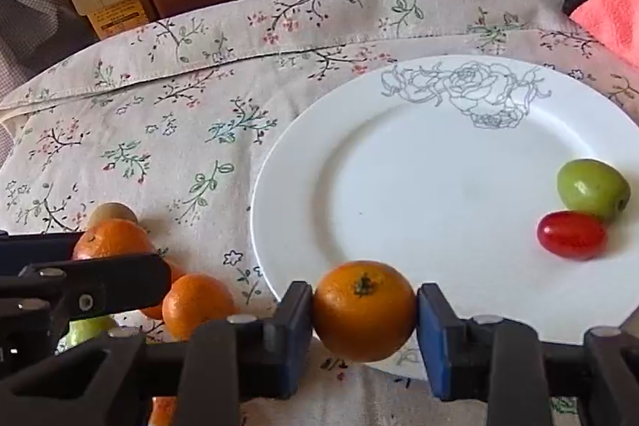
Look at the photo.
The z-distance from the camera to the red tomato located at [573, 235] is 21.9 centimeters.
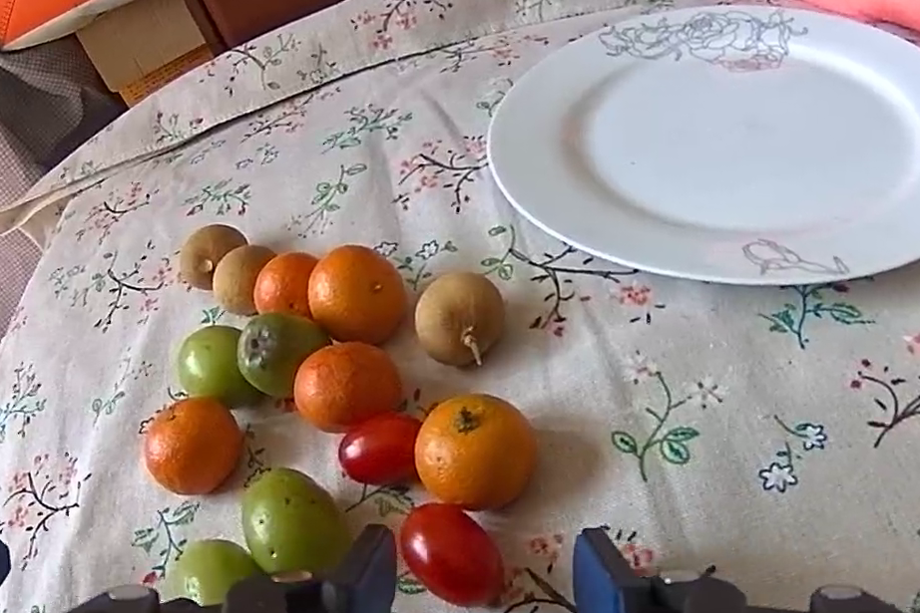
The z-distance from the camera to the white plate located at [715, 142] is 27.2 centimeters.
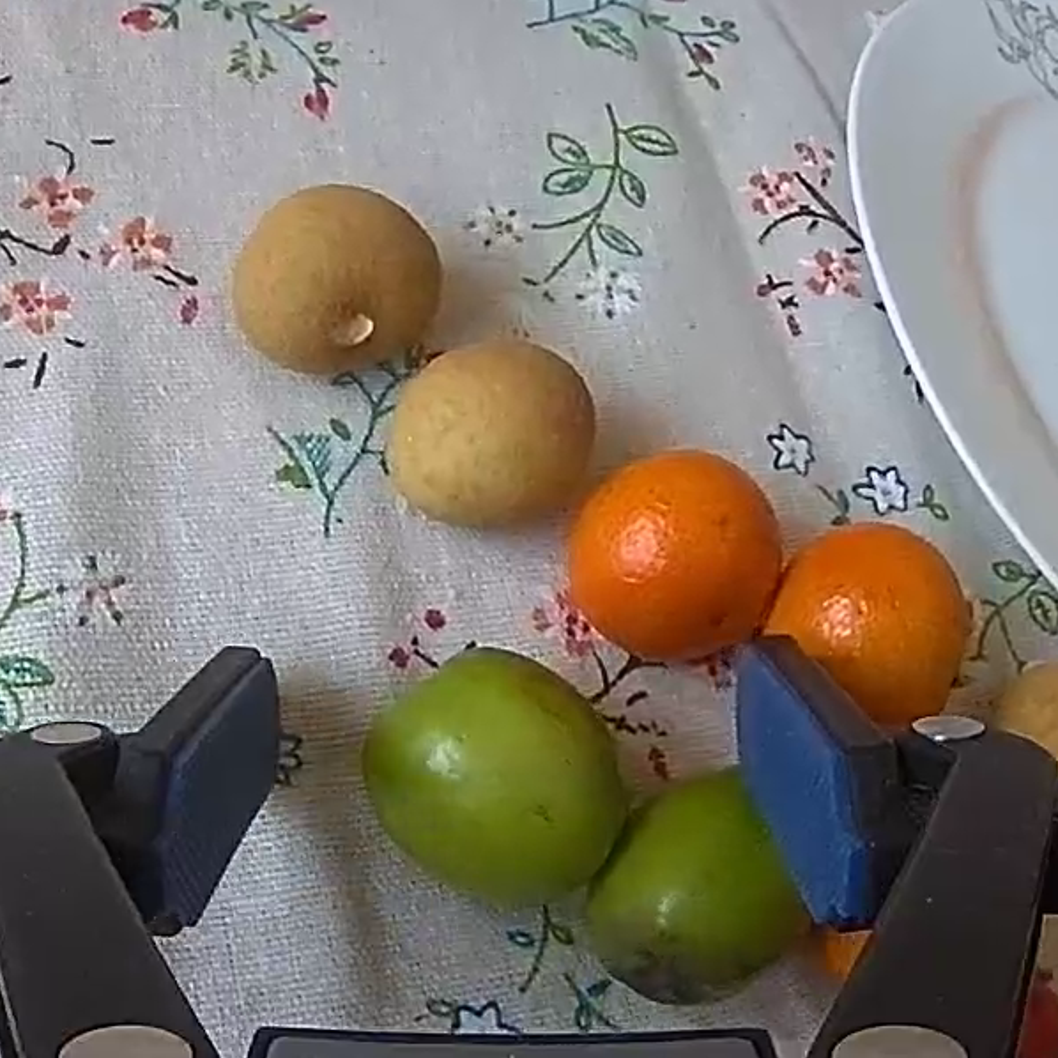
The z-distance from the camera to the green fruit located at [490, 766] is 15.0 centimeters.
